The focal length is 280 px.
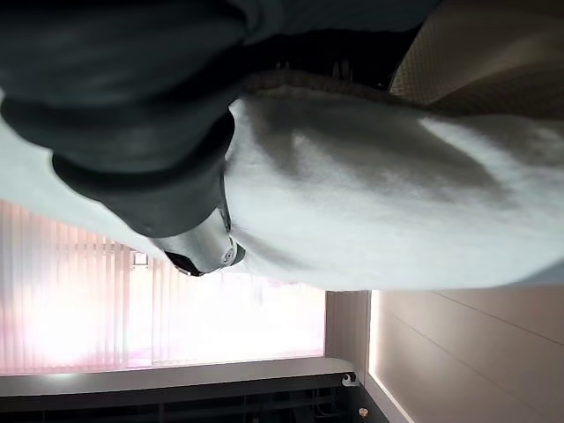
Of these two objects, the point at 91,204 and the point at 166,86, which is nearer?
the point at 166,86

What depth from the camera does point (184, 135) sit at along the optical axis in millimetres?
78

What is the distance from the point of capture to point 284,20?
0.266ft

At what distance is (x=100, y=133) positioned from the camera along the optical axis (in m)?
0.07

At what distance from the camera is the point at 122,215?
10.3 centimetres

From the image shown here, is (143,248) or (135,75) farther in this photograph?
(143,248)

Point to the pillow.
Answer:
[370,202]

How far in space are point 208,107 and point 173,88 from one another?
1.1 centimetres

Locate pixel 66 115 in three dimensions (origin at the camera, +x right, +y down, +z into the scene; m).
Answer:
(-0.048, -0.026, 0.066)

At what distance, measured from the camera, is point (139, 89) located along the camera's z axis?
2.44 inches

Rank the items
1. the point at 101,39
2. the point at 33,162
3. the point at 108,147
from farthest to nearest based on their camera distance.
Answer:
1. the point at 33,162
2. the point at 108,147
3. the point at 101,39

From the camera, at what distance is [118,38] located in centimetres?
5.2

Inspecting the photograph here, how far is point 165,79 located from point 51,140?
0.119ft

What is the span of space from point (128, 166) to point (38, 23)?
38mm

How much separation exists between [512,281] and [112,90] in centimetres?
17.4

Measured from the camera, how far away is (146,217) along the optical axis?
0.10 m

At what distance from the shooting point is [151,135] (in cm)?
7.3

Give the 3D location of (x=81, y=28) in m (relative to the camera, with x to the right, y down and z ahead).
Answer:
(-0.033, -0.035, 0.049)
